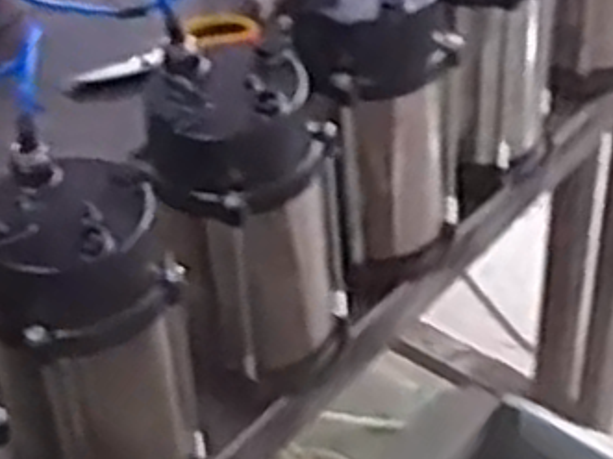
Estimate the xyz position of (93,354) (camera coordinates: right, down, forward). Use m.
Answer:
(-0.130, 0.076, 0.783)

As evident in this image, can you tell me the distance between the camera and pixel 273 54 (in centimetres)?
88.2

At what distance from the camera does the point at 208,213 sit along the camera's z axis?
2.856ft

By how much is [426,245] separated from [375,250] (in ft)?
0.160

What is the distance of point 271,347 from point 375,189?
0.163m

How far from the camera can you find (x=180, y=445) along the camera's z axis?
0.889 metres

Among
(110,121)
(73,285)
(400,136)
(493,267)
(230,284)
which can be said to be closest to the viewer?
(73,285)

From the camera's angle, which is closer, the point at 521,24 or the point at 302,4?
the point at 302,4

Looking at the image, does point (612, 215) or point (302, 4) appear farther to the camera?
point (612, 215)

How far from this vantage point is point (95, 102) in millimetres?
1324

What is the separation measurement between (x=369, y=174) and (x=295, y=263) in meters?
0.135

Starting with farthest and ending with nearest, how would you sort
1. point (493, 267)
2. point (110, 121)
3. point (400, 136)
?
1. point (493, 267)
2. point (110, 121)
3. point (400, 136)

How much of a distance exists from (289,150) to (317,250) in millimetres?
103

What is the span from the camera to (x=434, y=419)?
952 mm

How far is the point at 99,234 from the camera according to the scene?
0.748 meters

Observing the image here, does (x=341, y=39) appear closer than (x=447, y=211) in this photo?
Yes

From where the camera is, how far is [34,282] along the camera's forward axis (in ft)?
2.432

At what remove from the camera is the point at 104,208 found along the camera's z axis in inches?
30.36

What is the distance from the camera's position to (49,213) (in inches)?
30.99

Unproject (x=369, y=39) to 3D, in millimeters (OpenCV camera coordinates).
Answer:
(45, -135, 920)

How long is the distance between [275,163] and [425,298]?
0.295 metres

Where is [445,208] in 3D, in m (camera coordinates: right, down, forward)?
(0.114, -0.017, 1.061)

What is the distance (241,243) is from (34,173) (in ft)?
0.511
